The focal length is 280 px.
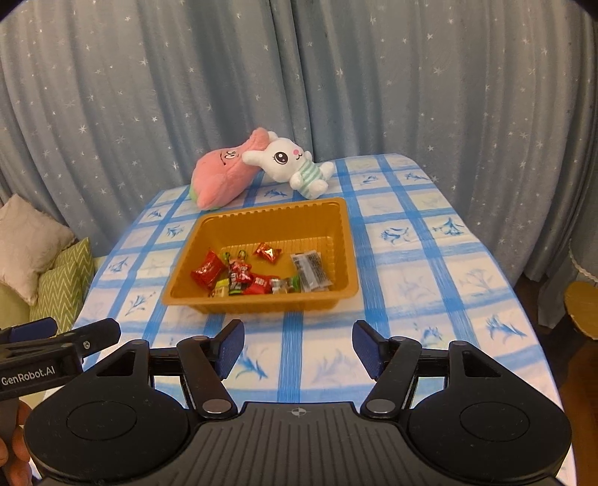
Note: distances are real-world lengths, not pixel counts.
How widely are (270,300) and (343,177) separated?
1.465 ft

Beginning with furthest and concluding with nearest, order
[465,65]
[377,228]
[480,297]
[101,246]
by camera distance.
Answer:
[101,246]
[465,65]
[377,228]
[480,297]

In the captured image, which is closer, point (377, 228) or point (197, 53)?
point (377, 228)

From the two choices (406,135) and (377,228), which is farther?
(406,135)

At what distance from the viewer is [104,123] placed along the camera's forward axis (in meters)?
0.697

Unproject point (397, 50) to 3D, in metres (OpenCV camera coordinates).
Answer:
(0.282, -0.593, 0.593)

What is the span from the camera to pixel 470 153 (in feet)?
2.605

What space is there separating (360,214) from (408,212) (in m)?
0.097

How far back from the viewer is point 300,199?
62.8cm

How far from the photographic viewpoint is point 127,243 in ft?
2.030

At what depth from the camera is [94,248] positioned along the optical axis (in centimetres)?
104.0

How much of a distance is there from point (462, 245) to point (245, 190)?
0.536 meters

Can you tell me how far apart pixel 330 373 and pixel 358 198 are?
396mm

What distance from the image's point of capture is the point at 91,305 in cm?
46.4

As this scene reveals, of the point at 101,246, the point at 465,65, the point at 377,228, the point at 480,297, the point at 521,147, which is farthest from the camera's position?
the point at 101,246

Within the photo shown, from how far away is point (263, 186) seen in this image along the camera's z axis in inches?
28.06

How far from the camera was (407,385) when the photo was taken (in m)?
0.064

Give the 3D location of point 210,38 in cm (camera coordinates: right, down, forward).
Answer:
(-25.8, -64.8, 60.2)

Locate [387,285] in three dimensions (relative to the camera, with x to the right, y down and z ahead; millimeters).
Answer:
(132, 39, 402)

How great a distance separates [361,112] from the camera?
724 mm

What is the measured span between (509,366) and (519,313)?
0.294 ft

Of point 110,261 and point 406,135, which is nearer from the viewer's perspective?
point 110,261

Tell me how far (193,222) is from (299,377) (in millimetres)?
461
